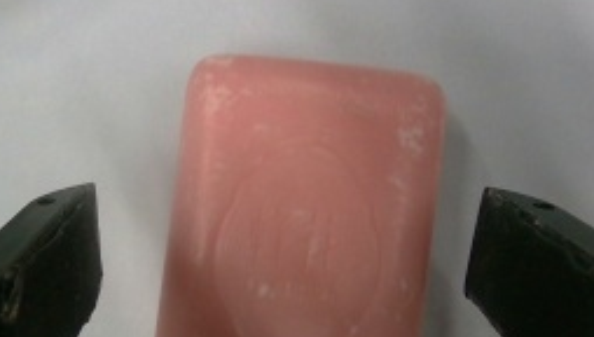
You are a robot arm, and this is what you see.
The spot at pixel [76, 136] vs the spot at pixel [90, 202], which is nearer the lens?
The spot at pixel [90, 202].
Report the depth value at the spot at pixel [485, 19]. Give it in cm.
Approx. 13.3 centimeters.
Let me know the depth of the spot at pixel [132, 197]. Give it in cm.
Approx. 12.6 centimeters.
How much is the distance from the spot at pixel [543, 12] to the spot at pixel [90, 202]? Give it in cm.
Approx. 11.5 centimeters.
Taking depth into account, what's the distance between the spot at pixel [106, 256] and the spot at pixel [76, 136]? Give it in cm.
Approx. 3.2 centimeters.
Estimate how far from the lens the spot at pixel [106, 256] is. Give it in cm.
Approx. 12.5 centimeters.
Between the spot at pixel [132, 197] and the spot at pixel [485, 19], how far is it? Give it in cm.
Approx. 9.8 centimeters.
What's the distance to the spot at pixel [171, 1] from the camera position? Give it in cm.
Approx. 13.0 centimeters.
